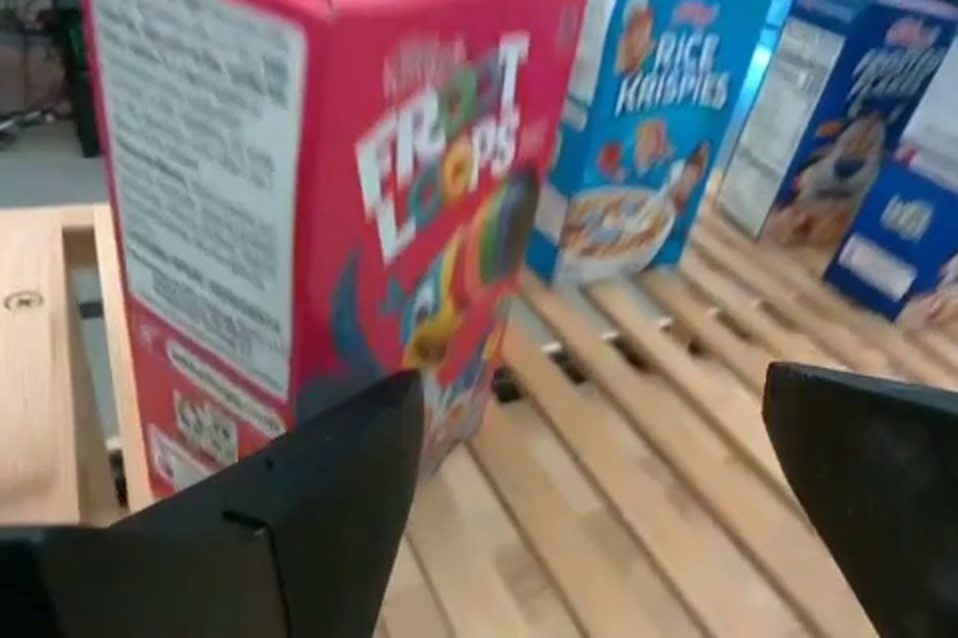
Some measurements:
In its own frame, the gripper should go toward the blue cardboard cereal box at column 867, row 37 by 5.3 in to the right and 2.4 in up.
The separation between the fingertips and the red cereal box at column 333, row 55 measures 2.6 in.
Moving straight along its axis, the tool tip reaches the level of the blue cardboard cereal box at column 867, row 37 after 7.9 in.
